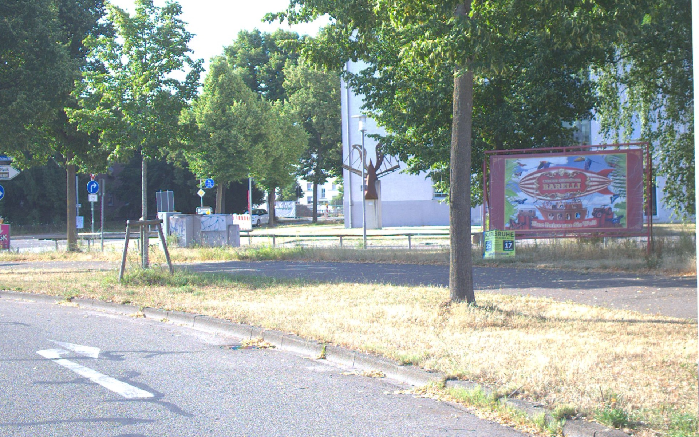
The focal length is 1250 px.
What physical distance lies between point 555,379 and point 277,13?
8.75 meters

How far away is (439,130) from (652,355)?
16228 mm

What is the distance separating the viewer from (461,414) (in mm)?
9333

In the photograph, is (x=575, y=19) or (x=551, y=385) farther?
(x=575, y=19)

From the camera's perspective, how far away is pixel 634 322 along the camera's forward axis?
15161 mm

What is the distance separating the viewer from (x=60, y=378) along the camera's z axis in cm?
1159

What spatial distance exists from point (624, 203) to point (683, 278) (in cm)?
517

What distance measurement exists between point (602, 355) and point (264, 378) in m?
3.17

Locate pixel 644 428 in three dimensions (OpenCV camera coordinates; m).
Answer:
(1.86, 1.33, 7.83)

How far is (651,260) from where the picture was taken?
25578 mm

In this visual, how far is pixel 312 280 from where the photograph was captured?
2529 cm

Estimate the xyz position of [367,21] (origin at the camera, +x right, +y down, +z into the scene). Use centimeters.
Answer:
(26, -243, 1583)

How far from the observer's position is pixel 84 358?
1333 centimetres

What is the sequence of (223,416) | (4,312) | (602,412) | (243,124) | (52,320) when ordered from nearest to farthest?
1. (602,412)
2. (223,416)
3. (52,320)
4. (4,312)
5. (243,124)

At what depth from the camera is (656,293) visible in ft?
62.1

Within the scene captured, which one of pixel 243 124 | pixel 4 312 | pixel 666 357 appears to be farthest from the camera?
pixel 243 124

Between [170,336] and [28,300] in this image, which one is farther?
[28,300]

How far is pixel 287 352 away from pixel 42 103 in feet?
56.8

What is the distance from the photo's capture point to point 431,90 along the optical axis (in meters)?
28.6

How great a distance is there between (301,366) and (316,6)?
6.12m

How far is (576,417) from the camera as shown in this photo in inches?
318

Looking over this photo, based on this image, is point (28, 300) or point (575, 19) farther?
point (28, 300)

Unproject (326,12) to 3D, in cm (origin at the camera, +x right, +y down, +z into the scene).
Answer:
(-26, -254, 1586)
